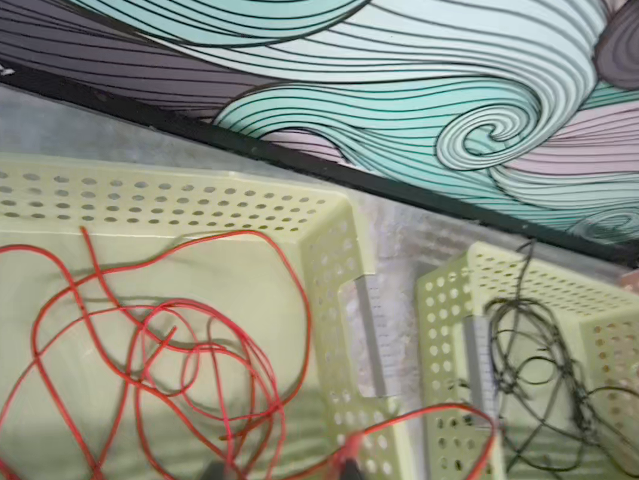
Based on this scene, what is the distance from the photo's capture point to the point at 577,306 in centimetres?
50.5

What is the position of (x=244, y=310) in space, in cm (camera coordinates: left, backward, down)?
(6.3, -32.5, 5.5)

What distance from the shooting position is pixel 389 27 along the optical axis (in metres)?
0.33

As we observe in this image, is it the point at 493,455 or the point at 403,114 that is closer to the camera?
the point at 493,455

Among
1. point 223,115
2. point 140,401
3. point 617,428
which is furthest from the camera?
point 617,428

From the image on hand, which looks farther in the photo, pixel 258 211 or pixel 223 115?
pixel 223 115

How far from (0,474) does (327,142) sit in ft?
1.21

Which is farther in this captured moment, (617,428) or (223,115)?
(617,428)

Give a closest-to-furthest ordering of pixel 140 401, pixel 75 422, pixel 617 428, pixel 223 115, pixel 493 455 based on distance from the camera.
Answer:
pixel 75 422 → pixel 140 401 → pixel 493 455 → pixel 223 115 → pixel 617 428

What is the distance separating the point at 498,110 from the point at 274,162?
225mm

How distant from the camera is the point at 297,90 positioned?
0.37 meters

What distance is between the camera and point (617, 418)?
1.615 feet

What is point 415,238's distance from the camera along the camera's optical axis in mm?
459

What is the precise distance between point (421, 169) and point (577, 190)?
0.721 ft

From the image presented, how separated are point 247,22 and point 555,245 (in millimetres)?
542

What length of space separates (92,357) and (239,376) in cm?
10.6

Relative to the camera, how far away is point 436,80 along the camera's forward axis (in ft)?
1.24

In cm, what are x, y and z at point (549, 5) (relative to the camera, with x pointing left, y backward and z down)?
(-16.6, -31.9, -16.1)

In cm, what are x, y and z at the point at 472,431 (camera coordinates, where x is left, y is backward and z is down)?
(-11.7, -32.4, 14.0)

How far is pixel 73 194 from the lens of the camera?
23.8 centimetres

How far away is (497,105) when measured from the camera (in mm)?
411

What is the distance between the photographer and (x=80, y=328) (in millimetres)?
260

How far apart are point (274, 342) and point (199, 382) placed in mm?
68
